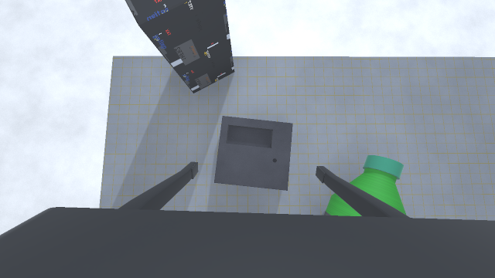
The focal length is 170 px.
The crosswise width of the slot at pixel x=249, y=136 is 20 millimeters.
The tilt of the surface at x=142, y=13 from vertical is 90 degrees.
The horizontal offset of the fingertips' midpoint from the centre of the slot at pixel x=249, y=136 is 33 millimeters.
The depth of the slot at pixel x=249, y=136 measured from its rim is 10 millimeters.
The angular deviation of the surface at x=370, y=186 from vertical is 36 degrees.
